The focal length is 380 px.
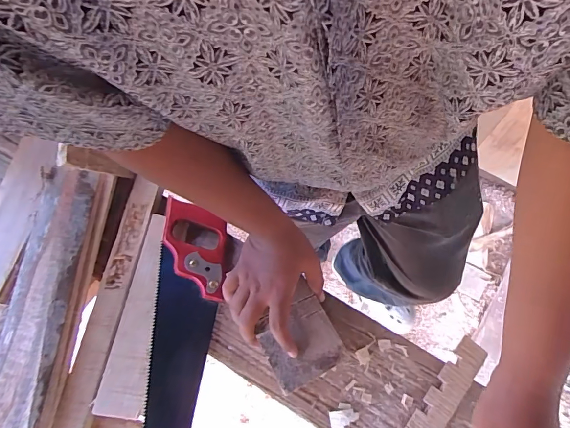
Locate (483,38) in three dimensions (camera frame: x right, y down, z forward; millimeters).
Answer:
(111, -98, 200)

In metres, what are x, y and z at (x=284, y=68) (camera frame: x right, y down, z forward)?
(0.000, -0.090, 0.229)

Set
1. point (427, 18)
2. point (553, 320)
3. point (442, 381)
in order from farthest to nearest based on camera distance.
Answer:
point (442, 381) → point (553, 320) → point (427, 18)

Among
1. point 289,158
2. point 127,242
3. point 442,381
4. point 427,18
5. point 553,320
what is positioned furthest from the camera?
point 127,242

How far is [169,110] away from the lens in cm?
29.4

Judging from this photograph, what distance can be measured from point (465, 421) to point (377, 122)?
1.360 ft

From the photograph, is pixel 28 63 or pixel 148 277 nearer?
pixel 28 63

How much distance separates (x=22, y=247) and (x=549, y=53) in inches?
24.86

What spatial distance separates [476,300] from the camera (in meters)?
1.19

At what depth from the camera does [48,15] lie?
18.2cm

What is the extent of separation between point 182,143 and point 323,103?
162 mm

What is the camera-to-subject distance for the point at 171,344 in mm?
515

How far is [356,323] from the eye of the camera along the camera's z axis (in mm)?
533

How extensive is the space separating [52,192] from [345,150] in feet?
1.49

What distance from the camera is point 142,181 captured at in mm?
596

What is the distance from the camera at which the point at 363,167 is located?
352 millimetres

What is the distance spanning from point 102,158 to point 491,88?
492mm

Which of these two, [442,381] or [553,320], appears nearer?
[553,320]

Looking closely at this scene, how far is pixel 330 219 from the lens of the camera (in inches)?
22.41

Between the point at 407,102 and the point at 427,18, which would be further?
the point at 407,102

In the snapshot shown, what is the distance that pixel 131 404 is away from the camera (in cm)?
49.3

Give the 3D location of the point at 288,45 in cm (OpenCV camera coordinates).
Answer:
(0.3, -9.4, 20.7)

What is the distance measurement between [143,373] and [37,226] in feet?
0.82
